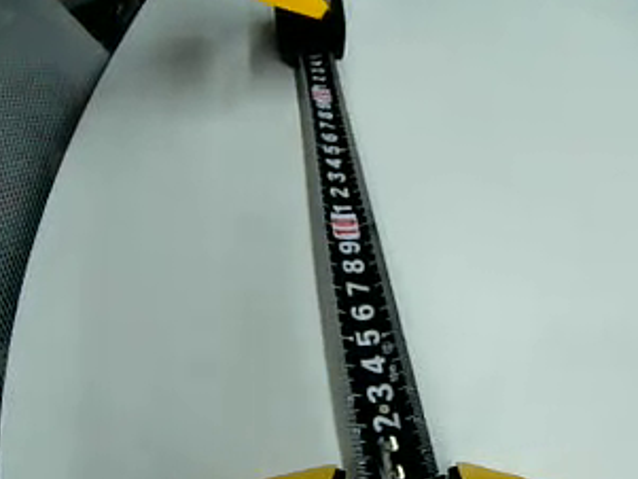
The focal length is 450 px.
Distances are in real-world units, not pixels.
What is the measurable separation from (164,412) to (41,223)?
0.14 meters

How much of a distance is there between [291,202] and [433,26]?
0.18 meters

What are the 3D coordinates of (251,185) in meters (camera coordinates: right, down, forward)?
(-0.033, -0.026, 0.212)

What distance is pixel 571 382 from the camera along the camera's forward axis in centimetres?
13.5

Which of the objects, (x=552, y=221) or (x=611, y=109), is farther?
(x=611, y=109)

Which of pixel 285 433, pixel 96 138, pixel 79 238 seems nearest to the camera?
pixel 285 433

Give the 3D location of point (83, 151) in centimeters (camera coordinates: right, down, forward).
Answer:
(-15.2, -5.5, 25.5)

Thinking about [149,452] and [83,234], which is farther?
[83,234]

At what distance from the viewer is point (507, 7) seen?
0.30 metres

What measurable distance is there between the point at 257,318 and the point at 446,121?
137mm

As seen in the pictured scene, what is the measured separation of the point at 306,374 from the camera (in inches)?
6.07

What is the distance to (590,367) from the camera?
136 mm

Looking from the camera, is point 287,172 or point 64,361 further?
point 287,172

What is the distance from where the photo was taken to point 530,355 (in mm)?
144

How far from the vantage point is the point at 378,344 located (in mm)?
144

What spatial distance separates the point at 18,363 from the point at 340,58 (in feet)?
0.82

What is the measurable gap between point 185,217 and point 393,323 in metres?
0.11

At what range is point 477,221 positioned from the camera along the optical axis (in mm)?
181

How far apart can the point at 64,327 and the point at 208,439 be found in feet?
0.30

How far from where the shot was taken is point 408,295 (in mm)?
166

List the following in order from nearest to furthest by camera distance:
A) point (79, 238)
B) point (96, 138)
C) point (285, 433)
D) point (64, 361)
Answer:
point (285, 433) < point (64, 361) < point (79, 238) < point (96, 138)

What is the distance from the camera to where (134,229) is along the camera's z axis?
208 mm

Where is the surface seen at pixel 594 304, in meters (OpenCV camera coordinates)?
(0.106, 0.026, 0.150)
